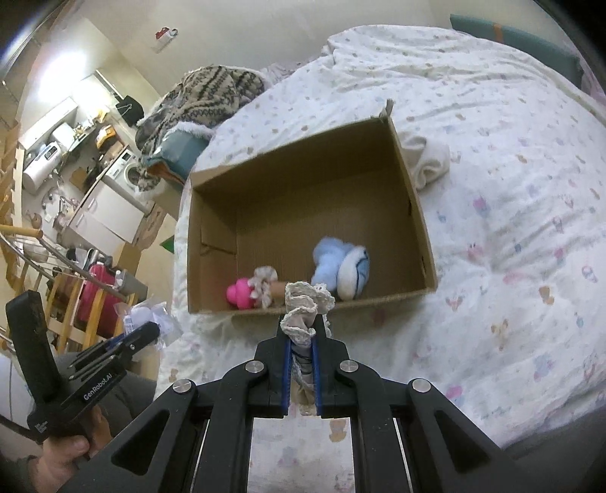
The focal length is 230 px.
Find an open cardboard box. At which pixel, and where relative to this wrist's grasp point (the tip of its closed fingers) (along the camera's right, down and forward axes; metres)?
[295, 159], offset (-0.008, -0.166, 0.144)

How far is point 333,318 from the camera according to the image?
277 mm

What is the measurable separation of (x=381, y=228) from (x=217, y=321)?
27.8cm

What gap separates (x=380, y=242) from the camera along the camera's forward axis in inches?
11.21

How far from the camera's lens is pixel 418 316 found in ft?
0.741

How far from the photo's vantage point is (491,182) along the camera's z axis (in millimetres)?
242

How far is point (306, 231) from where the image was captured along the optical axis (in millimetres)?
333

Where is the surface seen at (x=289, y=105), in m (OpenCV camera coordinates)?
(-0.043, -0.572, 0.707)

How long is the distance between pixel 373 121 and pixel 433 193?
0.506 feet

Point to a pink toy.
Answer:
[241,294]

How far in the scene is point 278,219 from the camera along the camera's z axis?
35.6cm

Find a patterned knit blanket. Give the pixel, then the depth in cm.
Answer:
(205, 99), 67.9 cm

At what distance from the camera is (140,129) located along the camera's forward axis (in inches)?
30.59

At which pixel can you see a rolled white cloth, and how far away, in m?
(428, 159), 0.265 m

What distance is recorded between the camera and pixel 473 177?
26.2 centimetres

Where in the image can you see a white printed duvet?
[511, 228]

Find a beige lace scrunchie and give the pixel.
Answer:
(303, 303)

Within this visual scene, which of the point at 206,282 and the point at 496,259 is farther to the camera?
the point at 206,282

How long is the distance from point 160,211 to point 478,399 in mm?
2857

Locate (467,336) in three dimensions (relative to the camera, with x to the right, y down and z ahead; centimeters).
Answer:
(16.8, 7.4, 18.3)

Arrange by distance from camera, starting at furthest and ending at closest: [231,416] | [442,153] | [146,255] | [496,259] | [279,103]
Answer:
1. [146,255]
2. [279,103]
3. [442,153]
4. [496,259]
5. [231,416]

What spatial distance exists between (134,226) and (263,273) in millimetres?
2782

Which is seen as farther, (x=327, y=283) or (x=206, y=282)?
(x=206, y=282)
